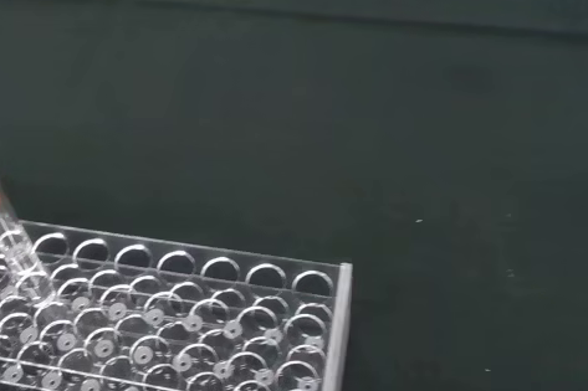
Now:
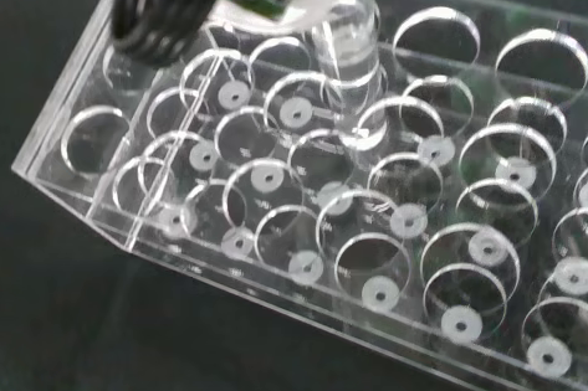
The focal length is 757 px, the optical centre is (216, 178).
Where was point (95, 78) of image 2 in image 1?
out of view
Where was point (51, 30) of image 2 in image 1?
out of view
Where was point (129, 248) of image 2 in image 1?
out of view
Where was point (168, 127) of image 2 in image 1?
out of view
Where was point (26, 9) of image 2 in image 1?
out of view
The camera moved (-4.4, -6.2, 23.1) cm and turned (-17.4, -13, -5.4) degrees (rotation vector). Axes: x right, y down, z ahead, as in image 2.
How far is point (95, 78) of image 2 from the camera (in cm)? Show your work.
In image 1: out of view, so can't triangulate
Depth by eye ≈ 20.6 cm
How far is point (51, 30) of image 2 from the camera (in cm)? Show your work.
In image 1: out of view, so can't triangulate
Depth by eye ≈ 30.0 cm
